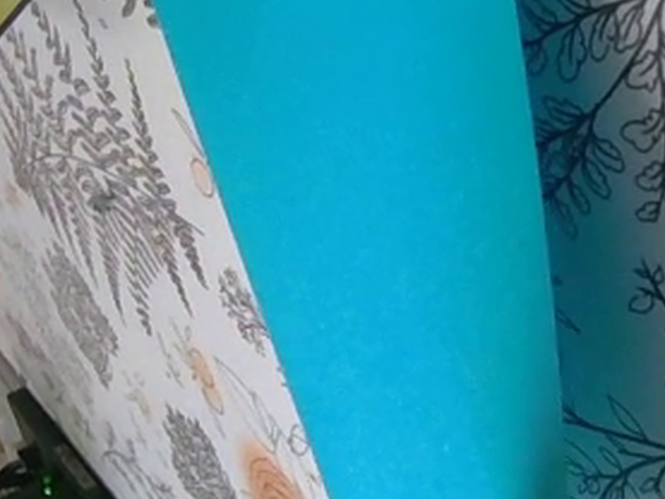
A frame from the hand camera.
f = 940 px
[request] In three-dimensional space, how far apart are the spot at pixel <363, 63> and the spot at pixel <524, 471>? (in inches)
[reply] approx. 2.0 inches
[request] Does the spot at pixel <524, 471> fall at a range of less than 2.2 inches from the camera?
[reply] nope
[request] Which has more distance from the camera: the spot at pixel <56, 238> or the spot at pixel <157, 77>?
[reply] the spot at pixel <56, 238>
[request] What distance separates the spot at pixel <363, 63> from the camera? (in inches)
[reply] approx. 4.5 inches
[request] How much further away from here is the spot at pixel <15, 308> than the spot at pixel <13, 178>? (in inches)
[reply] approx. 4.7 inches
[request] Could you work out the distance between the spot at pixel <13, 178> and the spot at pixel <15, 308>? (in inches)
[reply] approx. 5.3 inches
[request] Estimate the distance from the camera to the spot at pixel <622, 253>. (in inches)
[reply] approx. 3.5 inches
[request] If you measured straight from the spot at pixel <56, 238> to the spot at pixel <157, 77> with a ruler, what would you get? (in inches)
[reply] approx. 5.9 inches
